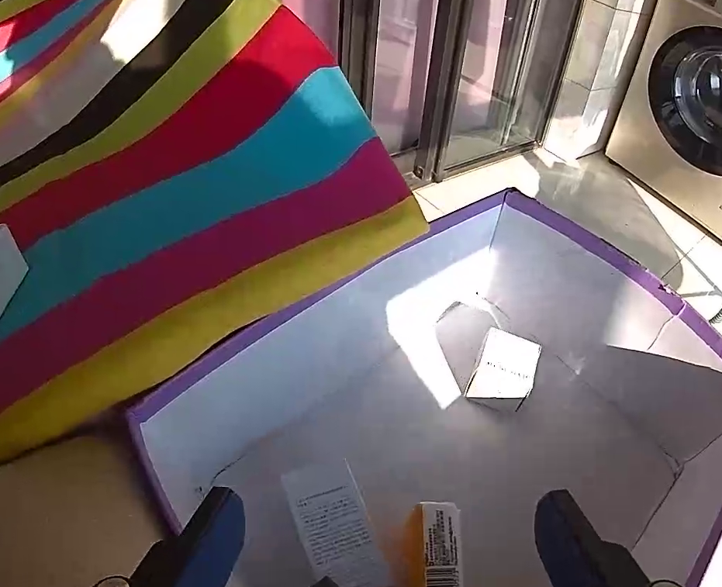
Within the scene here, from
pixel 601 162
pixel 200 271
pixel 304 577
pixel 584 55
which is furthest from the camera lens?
pixel 601 162

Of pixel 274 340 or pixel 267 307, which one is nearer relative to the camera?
pixel 267 307

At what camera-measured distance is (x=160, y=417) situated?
8.42 inches

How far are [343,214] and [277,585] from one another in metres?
0.211

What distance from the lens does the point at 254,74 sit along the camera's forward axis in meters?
0.295

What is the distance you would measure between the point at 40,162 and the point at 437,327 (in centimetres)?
34.5

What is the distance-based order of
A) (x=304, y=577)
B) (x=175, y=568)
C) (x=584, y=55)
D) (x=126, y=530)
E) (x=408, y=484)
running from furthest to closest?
1. (x=584, y=55)
2. (x=408, y=484)
3. (x=304, y=577)
4. (x=126, y=530)
5. (x=175, y=568)

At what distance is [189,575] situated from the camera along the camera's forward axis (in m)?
0.075

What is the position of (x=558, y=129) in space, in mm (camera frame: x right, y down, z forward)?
(651, -576, 1455)

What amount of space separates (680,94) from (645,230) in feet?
1.542

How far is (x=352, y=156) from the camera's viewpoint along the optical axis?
268 millimetres

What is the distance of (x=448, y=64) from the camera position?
1.027m

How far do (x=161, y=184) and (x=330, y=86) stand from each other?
0.389ft

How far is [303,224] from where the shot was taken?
0.239m

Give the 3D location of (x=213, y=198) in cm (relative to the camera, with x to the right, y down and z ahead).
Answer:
(-8.2, -5.5, 25.5)

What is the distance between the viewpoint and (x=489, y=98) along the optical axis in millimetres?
1325

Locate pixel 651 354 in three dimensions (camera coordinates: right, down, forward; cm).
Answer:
(21.1, 3.8, 30.0)

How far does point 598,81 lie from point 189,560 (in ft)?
5.284

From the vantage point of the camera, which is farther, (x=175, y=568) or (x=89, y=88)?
(x=89, y=88)

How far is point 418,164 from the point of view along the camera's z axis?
50.32 inches

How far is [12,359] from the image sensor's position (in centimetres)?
17.8

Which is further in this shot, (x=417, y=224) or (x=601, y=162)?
(x=601, y=162)

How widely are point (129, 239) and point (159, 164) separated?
74mm
